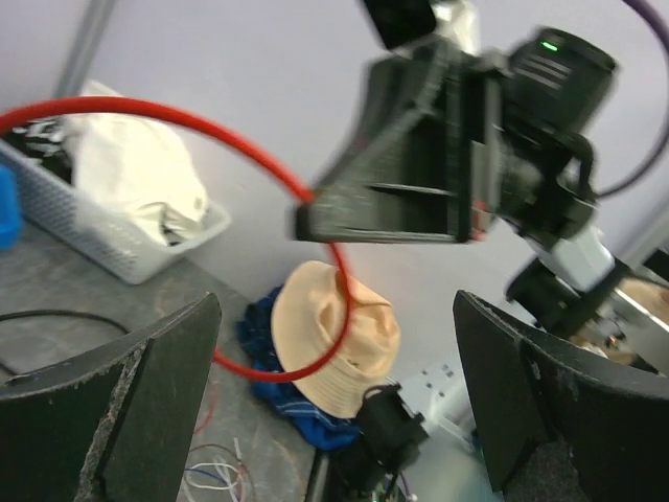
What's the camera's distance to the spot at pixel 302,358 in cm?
around 60.8 cm

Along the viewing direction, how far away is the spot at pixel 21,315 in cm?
around 47.6 cm

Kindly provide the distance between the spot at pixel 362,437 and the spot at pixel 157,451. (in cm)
around 48.4 cm

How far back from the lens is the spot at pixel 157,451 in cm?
around 9.9 cm

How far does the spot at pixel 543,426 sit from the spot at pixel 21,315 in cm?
around 57.4 cm

